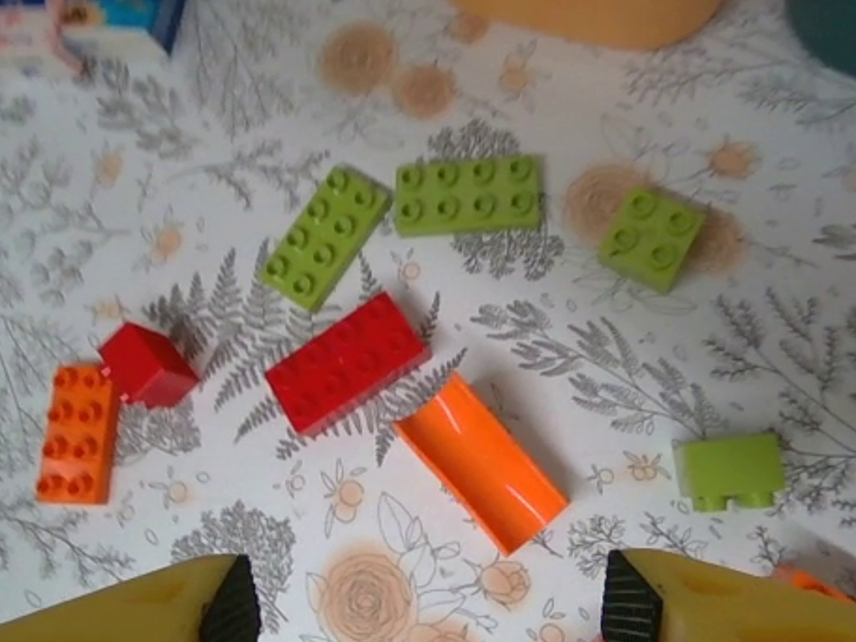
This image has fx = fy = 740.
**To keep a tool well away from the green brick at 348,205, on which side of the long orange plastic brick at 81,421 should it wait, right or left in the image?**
Left.

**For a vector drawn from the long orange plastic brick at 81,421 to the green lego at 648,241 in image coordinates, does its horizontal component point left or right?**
Right.

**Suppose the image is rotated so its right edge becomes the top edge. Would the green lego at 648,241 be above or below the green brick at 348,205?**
Above.

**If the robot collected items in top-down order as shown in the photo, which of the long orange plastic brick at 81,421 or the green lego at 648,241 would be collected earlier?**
The green lego.

